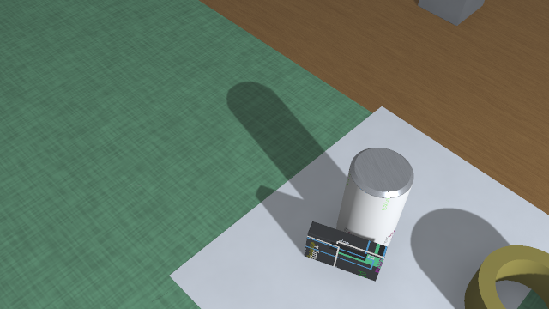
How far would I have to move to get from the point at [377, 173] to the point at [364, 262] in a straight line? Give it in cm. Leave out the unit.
10.4
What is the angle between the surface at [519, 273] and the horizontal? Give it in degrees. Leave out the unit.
90
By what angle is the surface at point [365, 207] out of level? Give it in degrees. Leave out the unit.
90
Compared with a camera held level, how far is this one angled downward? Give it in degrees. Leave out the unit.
50
